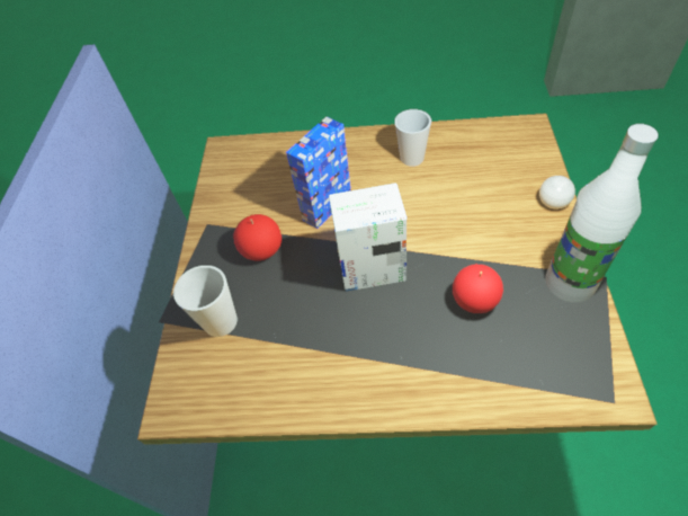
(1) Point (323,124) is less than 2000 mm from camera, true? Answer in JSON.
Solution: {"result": true}
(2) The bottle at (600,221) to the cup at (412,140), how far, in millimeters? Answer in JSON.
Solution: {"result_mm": 386}
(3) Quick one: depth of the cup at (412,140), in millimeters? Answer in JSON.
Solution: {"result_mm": 925}
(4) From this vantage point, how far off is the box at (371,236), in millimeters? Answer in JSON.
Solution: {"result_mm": 728}
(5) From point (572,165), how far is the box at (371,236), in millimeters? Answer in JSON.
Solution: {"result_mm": 1549}
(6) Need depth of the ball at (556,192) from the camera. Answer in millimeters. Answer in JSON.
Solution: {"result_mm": 854}
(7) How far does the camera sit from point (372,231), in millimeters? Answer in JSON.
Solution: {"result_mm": 721}
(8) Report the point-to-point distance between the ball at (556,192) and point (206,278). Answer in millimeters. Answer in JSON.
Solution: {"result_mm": 586}
